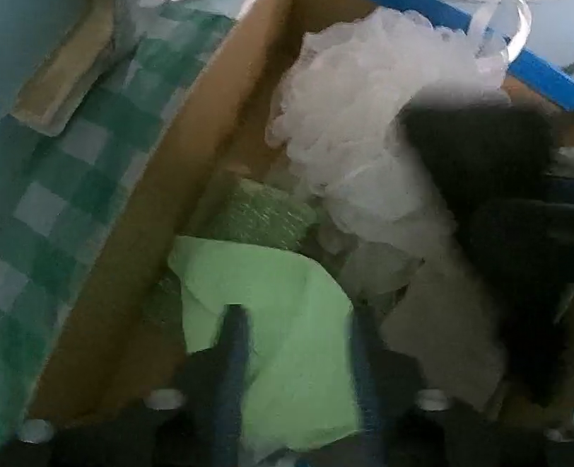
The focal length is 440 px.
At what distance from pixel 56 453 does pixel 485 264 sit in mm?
109

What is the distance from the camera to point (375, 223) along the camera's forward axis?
0.655 feet

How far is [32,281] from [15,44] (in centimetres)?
15.4

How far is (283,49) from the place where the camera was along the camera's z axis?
30.7 cm

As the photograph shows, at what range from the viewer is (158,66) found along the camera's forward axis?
11.93 inches

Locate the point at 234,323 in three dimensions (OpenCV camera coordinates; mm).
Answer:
(-14, 24, 116)

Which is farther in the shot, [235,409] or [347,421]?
[347,421]

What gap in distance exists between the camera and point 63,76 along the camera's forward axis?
0.839 feet

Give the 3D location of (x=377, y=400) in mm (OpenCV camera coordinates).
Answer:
(19, 35, 85)

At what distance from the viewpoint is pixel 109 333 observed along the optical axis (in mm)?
204

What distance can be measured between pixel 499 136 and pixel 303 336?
0.13 m

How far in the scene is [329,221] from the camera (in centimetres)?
22.3

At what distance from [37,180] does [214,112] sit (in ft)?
0.48

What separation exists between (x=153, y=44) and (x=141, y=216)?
0.620ft

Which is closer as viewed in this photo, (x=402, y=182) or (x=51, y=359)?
(x=51, y=359)

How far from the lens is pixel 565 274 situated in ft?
0.28

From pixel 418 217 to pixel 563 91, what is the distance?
153 mm

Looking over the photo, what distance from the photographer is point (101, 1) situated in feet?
0.91

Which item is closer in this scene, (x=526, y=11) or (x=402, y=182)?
(x=402, y=182)

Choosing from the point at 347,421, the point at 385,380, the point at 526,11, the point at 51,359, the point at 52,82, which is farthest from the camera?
the point at 52,82

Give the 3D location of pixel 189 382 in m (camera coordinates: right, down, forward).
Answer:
(-0.022, 0.033, 0.091)

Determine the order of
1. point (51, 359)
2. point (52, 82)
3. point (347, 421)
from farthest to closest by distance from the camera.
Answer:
1. point (52, 82)
2. point (347, 421)
3. point (51, 359)

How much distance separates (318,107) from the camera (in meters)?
0.21
